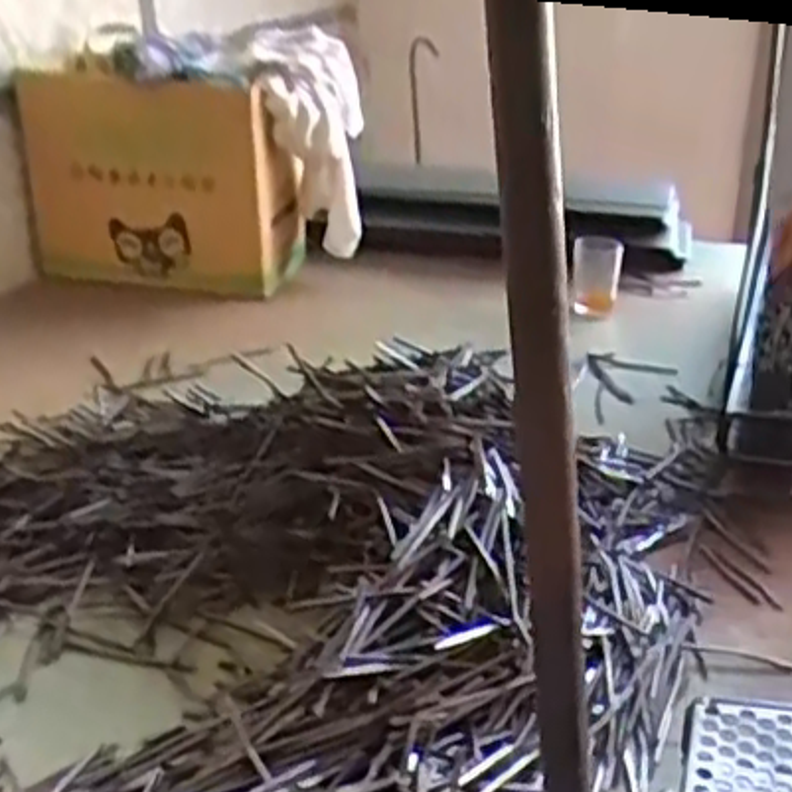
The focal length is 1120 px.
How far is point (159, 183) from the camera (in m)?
1.284
